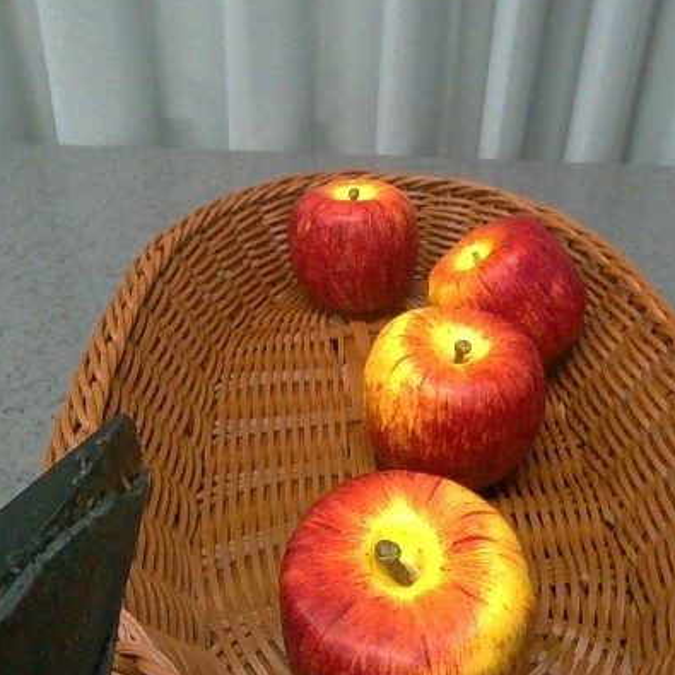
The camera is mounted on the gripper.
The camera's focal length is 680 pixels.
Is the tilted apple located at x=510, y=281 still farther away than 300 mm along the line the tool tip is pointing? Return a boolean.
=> false
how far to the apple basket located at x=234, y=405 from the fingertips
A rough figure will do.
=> 0.23 m.
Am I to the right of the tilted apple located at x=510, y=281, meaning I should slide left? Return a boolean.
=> false
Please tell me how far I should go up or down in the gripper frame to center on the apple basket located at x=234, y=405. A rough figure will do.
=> Down: 0.14 m.
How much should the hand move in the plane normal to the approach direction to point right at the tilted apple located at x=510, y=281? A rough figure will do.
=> Right: 0.06 m and down: 0.08 m.
